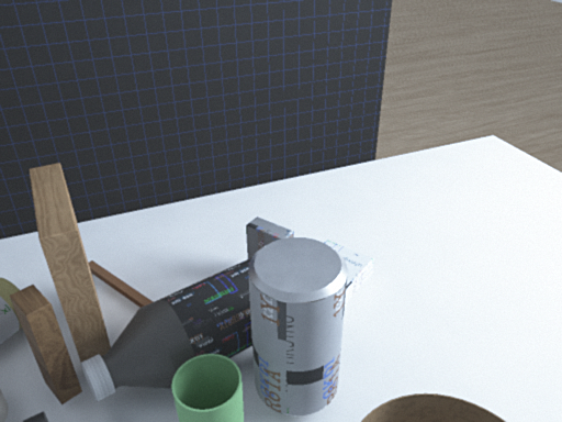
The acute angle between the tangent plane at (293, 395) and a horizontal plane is 90°.
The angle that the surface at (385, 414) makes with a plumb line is 1°.
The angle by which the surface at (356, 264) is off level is 0°.
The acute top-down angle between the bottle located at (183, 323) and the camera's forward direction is 54°.
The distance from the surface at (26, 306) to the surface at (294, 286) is 183 millimeters.
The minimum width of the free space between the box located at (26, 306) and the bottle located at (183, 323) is 10 millimeters.
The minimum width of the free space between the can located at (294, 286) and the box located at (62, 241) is 114 millimeters.
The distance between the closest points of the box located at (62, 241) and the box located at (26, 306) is 8 millimeters.
